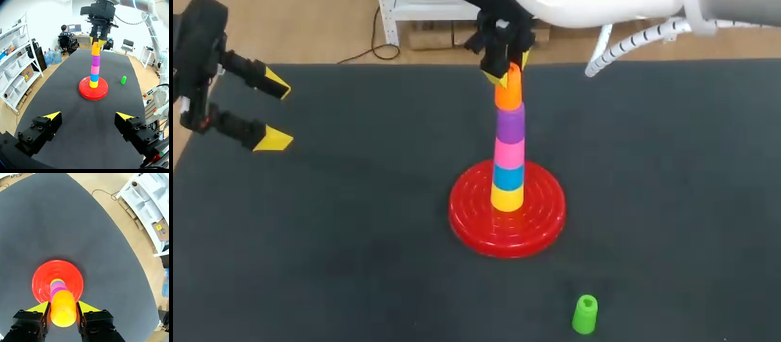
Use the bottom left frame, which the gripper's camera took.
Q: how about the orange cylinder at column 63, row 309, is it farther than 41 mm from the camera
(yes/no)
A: Yes.
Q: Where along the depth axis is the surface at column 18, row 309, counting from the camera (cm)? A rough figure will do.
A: I'd say 28 cm.
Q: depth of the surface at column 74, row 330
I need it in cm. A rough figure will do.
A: Somewhere near 32 cm.
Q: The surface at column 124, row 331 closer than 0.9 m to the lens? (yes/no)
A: Yes.
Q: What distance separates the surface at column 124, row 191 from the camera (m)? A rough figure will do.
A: Somewhere near 1.20 m.
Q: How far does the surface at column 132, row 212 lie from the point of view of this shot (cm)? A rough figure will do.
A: 133 cm or so.
